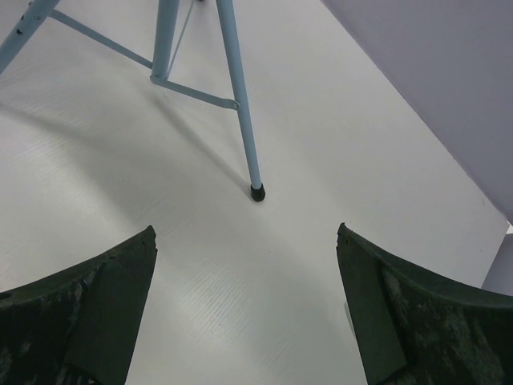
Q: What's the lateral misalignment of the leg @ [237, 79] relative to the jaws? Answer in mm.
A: It's 13 mm left.
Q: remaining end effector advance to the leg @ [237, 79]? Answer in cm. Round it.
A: 20 cm ahead.
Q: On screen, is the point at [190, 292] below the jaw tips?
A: Yes.
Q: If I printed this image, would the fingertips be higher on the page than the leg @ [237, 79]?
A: No.
